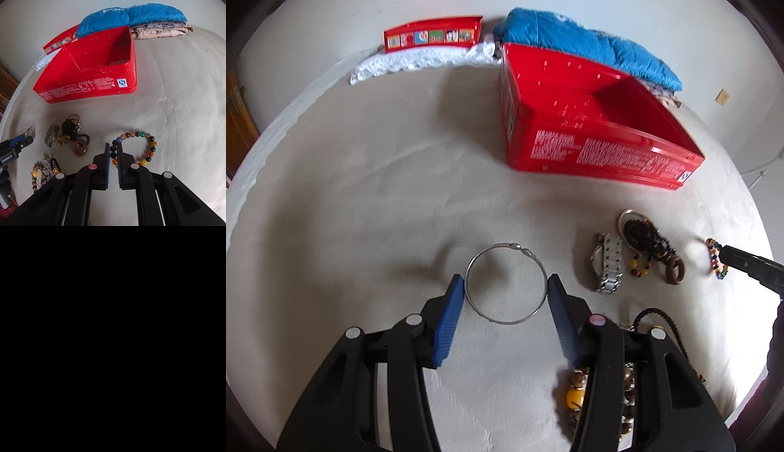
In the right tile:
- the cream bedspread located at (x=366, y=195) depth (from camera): 15.9 cm
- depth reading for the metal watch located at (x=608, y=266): 14.6 cm
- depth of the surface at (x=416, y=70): 29.6 cm
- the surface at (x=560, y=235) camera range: 16.5 cm
